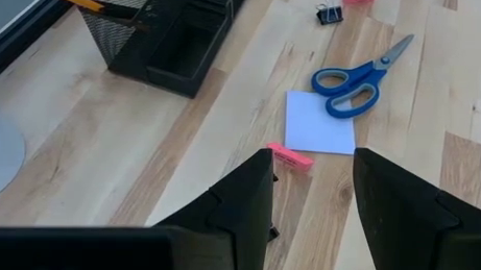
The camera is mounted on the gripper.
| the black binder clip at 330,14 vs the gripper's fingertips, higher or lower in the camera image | Higher. |
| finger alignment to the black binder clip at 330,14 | Right: 5.1 cm, up: 1.6 cm. |
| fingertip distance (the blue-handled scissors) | 31.8 cm. |
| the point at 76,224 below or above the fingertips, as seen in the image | Below. |
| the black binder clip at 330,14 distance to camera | 46.7 cm. |
